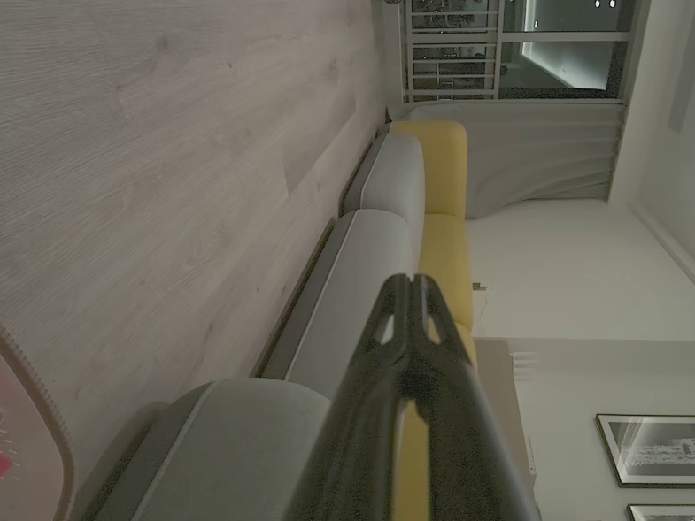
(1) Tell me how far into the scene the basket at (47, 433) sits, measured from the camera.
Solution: 43.7 cm
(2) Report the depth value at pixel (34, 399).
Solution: 42.2 cm
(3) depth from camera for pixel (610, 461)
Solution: 200.3 cm
